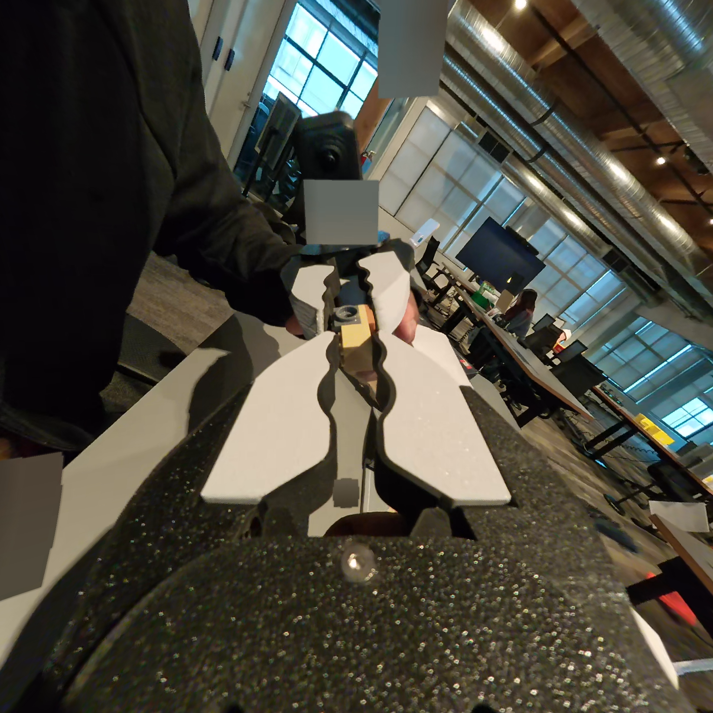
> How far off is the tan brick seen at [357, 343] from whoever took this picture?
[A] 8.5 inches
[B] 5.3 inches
B
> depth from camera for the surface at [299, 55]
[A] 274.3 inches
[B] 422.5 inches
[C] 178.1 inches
C
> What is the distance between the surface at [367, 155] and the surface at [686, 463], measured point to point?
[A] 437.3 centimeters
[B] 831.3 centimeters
A
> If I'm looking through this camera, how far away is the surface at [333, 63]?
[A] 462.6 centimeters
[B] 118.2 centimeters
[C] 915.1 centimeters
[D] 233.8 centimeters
A
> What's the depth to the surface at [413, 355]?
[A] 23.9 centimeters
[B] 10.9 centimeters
B
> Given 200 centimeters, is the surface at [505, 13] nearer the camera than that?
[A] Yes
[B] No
B
